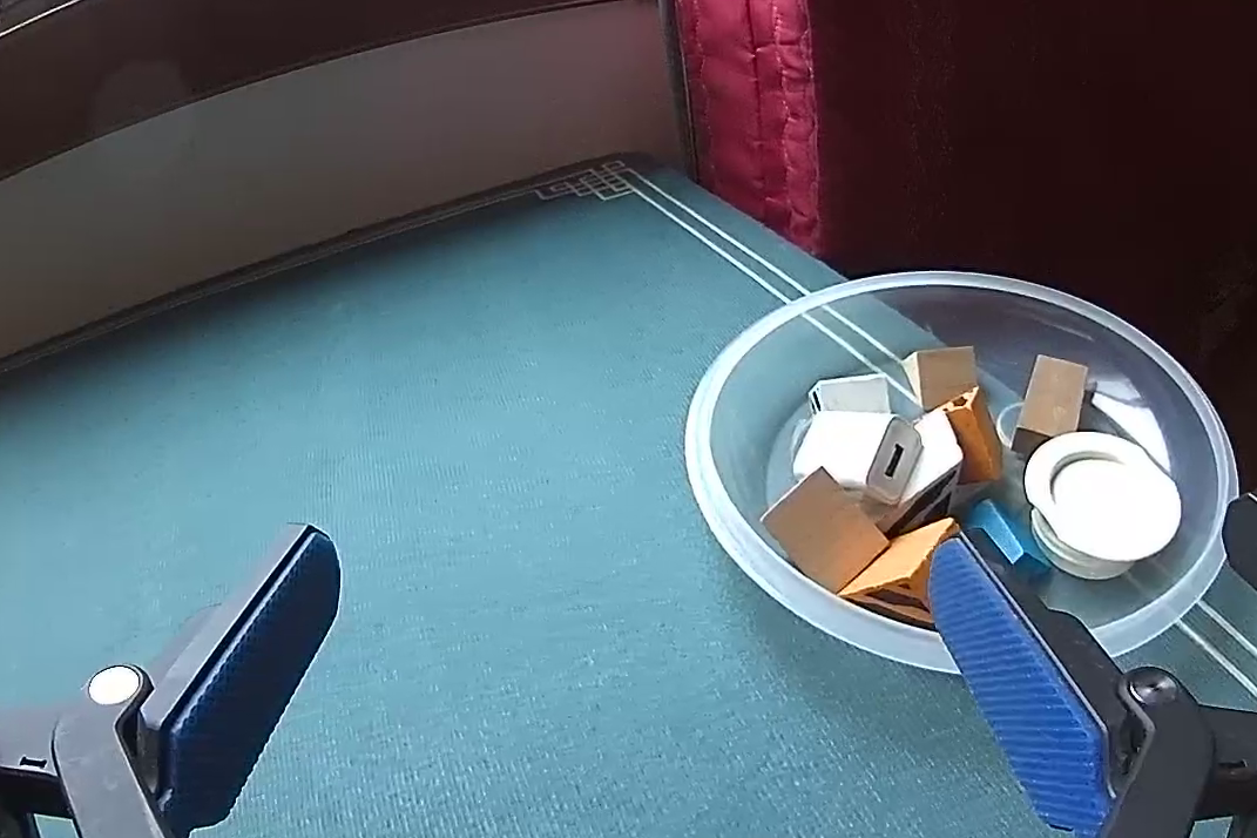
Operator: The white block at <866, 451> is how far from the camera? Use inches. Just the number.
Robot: 9.4
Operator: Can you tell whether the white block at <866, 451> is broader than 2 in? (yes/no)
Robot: No
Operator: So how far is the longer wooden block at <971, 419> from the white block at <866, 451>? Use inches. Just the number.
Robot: 1.8
